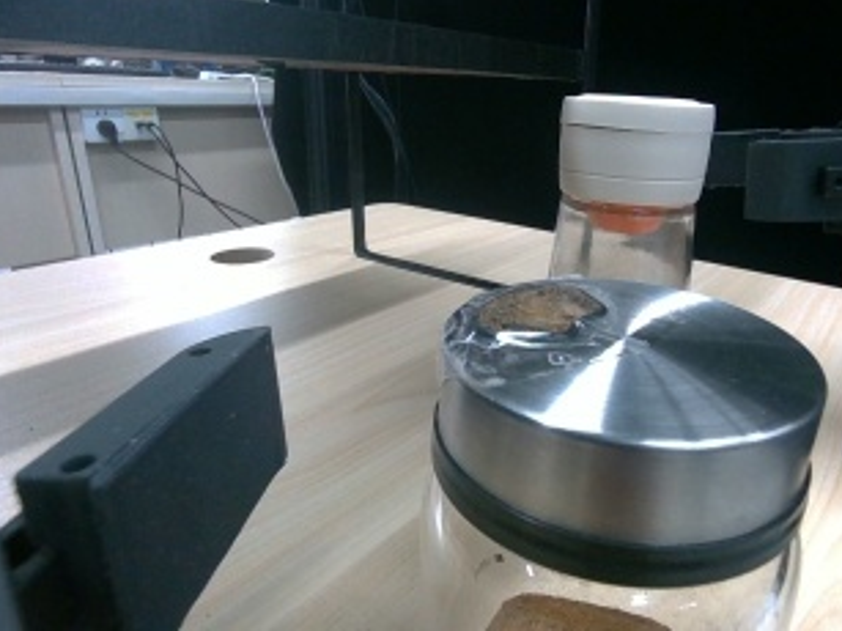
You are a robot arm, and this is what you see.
Need depth of the smooth white plastic cap from the camera.
(A) 381 mm
(B) 211 mm
-> (B) 211 mm
Can you estimate how wide the brushed-metal lid actually is?
(A) 21 mm
(B) 33 mm
(C) 53 mm
(D) 13 mm
-> (C) 53 mm
How far off is the smooth white plastic cap located at column 634, row 138 from the brushed-metal lid located at column 632, row 396?
(A) 148 mm
(B) 90 mm
(C) 243 mm
-> (A) 148 mm
Can you estimate how long the smooth white plastic cap is?
(A) 118 mm
(B) 55 mm
-> (B) 55 mm
Can you tell how far the brushed-metal lid is from the camera?
(A) 143 mm
(B) 50 mm
(C) 84 mm
-> (C) 84 mm
How wide must the gripper open to fit around the smooth white plastic cap?
(A) 37 mm
(B) 53 mm
-> (A) 37 mm
